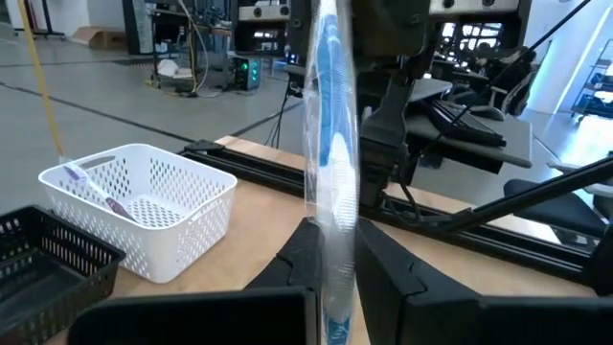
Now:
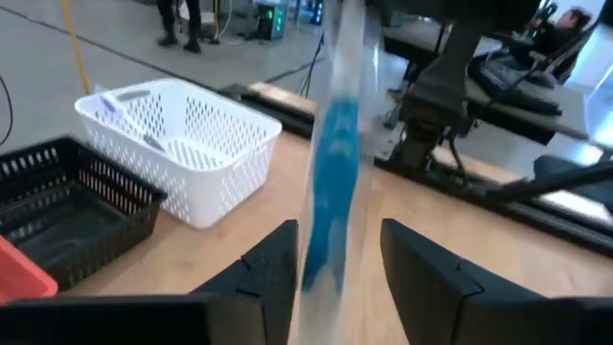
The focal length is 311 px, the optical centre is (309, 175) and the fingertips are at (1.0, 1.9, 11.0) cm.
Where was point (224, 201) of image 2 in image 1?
[183, 255]
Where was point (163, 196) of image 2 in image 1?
[121, 256]
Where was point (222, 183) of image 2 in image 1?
[179, 238]
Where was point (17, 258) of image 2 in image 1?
out of view
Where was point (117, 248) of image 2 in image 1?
[75, 310]
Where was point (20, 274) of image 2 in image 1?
out of view
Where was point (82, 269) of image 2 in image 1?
[37, 336]
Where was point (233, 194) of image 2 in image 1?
[192, 247]
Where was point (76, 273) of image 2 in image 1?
[30, 341]
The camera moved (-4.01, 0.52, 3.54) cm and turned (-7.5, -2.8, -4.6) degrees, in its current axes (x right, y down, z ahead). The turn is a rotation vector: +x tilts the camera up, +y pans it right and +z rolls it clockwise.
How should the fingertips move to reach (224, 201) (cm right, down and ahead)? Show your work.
Same point in image 1: (183, 255)
Lens distortion: small
With the camera's turn undone = (183, 255) rotated by (7.5, 2.8, 4.6) degrees = (199, 203)
Disparity in x = 199 − 224 = -25 px
Pixels from centre = 199 − 309 = -110 px
Depth = (focal length × move right − pixels from centre × move ahead) / disparity = (311 × (-4.01) − (-110) × 3.54) / (-25) = (-1247.11 − (-389.4)) / (-25) = -857.71 / (-25) = 34.3 cm
Right of the camera = (x − centre x) × depth / focal length = (224 − 309) × 34.3 / 311 = -9.4 cm
Down from the camera = (y − centre y) × depth / focal length = (201 − 175) × 34.3 / 311 = 2.9 cm
From the fingertips = (right, down, depth) − fingertips = (-9.4, 2.9, 34.3) − (1.0, 1.9, 11.0) = (-10.4, 1.0, 23.3) cm
Between the fingers? no
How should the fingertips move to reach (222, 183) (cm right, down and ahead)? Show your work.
Same point in image 1: (179, 238)
Lens distortion: small
With the camera's turn undone = (179, 238) rotated by (7.5, 2.8, 4.6) degrees = (195, 186)
Disparity in x = 195 − 222 = -27 px
Pixels from centre = 195 − 309 = -114 px
Depth = (focal length × move right − pixels from centre × move ahead) / disparity = (311 × (-4.01) − (-114) × 3.54) / (-27) = (-1247.11 − (-403.56)) / (-27) = -843.55 / (-27) = 31.2 cm
Right of the camera = (x − centre x) × depth / focal length = (222 − 309) × 31.2 / 311 = -8.7 cm
Down from the camera = (y − centre y) × depth / focal length = (183 − 175) × 31.2 / 311 = 0.8 cm
From the fingertips = (right, down, depth) − fingertips = (-8.7, 0.8, 31.2) − (1.0, 1.9, 11.0) = (-9.7, -1.1, 20.2) cm
Between the fingers? no
